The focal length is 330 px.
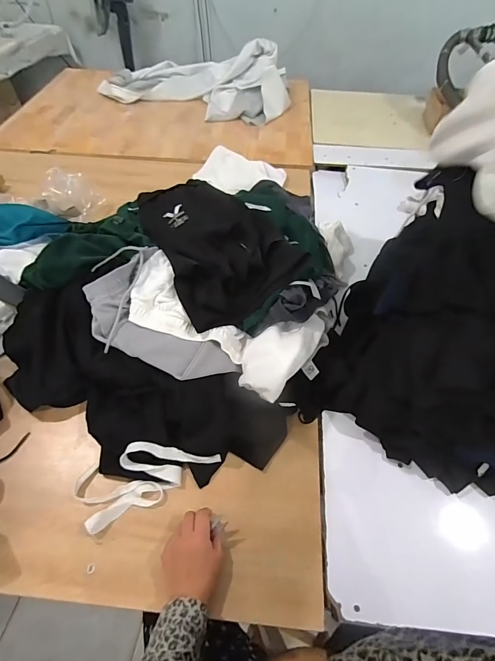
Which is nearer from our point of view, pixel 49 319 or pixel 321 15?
pixel 49 319

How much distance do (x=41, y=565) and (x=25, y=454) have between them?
0.180 metres

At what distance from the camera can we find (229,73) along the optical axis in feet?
4.727

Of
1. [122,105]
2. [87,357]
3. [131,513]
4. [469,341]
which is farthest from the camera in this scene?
[122,105]

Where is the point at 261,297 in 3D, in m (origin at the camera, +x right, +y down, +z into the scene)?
(0.024, -0.058, 0.592)

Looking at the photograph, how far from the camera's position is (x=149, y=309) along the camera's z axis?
1.948ft

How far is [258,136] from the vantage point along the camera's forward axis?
125.9 cm

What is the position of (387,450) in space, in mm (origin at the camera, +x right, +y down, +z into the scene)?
(246, 212, 582)

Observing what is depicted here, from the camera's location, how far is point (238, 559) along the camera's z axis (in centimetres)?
50.1

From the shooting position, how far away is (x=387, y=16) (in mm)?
2009

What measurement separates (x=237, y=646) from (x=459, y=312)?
0.611 metres

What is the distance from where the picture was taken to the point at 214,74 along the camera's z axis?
1.457 meters

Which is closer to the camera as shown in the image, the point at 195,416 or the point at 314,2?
the point at 195,416

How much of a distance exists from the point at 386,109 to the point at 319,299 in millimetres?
1219

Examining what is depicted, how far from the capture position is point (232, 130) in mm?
1276

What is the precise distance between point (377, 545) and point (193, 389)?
0.375m

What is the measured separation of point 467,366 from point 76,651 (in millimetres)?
1259

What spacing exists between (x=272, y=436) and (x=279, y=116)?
129.1cm

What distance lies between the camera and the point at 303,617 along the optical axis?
460 mm

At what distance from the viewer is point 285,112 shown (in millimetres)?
1346

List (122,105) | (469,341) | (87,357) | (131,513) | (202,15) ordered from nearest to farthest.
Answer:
(469,341)
(131,513)
(87,357)
(122,105)
(202,15)

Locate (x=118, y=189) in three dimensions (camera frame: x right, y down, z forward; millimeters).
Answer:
(-414, -452, 1061)

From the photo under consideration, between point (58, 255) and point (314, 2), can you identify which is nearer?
point (58, 255)
